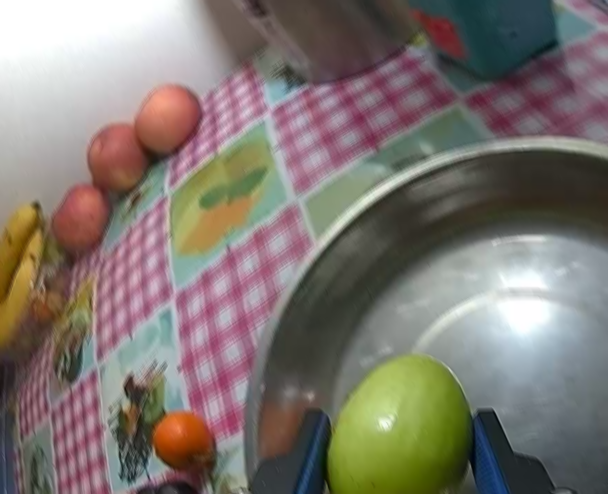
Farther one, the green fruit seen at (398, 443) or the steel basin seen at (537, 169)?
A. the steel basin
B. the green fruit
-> A
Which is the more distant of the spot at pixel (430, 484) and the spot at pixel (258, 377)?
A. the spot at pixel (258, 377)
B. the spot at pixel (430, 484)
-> A
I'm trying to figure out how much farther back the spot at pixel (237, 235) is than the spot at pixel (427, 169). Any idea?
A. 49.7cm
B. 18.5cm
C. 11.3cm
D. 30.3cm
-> C
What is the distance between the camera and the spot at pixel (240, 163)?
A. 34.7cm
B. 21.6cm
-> A
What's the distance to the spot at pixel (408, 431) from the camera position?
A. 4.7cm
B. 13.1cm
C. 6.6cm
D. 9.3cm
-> D
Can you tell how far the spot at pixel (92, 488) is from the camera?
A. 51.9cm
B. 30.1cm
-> B
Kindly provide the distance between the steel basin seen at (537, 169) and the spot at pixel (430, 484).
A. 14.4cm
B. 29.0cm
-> A
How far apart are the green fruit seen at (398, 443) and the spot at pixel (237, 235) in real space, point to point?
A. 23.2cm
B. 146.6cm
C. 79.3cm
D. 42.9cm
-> A
